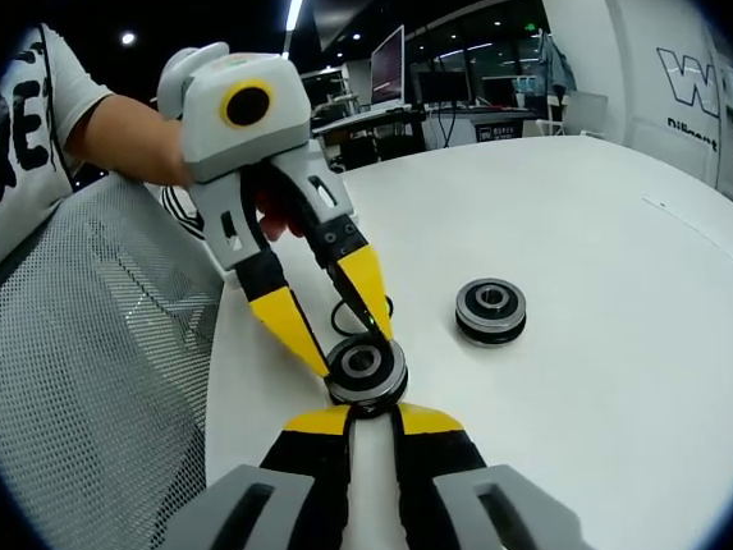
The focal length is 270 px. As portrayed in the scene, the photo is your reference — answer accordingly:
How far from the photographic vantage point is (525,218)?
247mm

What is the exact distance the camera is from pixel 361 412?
0.12 metres

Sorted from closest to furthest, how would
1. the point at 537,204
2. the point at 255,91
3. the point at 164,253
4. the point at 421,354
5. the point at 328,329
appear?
1. the point at 255,91
2. the point at 421,354
3. the point at 328,329
4. the point at 164,253
5. the point at 537,204

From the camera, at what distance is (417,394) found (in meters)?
0.12

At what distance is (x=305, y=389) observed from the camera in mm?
141

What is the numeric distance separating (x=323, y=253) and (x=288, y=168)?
0.189ft

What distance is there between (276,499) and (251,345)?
5.82 inches

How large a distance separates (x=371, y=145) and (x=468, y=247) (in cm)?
322.0

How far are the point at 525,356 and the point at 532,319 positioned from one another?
0.099 feet

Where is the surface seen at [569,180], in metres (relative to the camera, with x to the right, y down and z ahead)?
(0.322, -0.150, 0.321)

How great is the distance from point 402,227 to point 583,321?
7.84 inches

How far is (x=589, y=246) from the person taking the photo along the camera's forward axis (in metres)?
0.18

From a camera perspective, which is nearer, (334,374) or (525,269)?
(334,374)

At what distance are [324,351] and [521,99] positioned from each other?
8.602 feet

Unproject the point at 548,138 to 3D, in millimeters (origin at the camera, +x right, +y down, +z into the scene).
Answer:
(558, -420, 616)

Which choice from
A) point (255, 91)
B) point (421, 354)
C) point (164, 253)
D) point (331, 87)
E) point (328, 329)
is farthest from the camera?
point (331, 87)

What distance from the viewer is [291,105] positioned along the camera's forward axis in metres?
0.12

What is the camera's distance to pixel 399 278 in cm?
20.8

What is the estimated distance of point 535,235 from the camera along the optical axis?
21.7 cm

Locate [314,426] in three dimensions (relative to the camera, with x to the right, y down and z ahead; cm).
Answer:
(-1.9, 5.6, 8.7)

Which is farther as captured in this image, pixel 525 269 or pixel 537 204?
pixel 537 204

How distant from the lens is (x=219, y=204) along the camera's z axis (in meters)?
0.13

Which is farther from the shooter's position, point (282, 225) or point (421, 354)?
point (282, 225)
